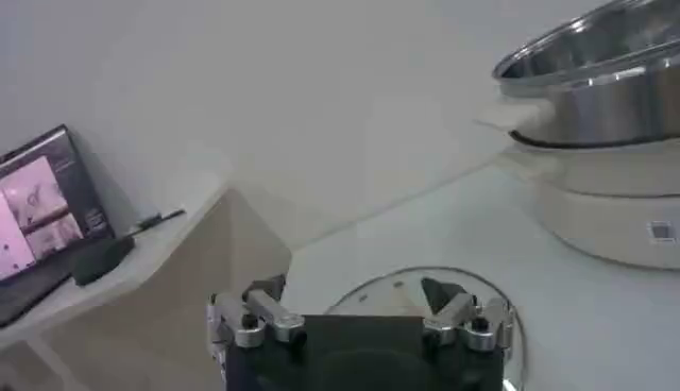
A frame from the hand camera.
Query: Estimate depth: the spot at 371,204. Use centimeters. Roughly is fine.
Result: About 75 cm.
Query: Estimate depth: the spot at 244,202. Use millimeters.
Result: About 752 mm.
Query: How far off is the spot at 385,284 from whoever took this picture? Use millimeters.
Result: About 517 mm.
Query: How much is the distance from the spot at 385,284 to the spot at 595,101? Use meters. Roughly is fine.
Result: About 0.34 m.
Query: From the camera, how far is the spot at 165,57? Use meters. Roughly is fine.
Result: About 0.64 m.
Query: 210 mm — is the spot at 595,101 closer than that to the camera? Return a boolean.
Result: False
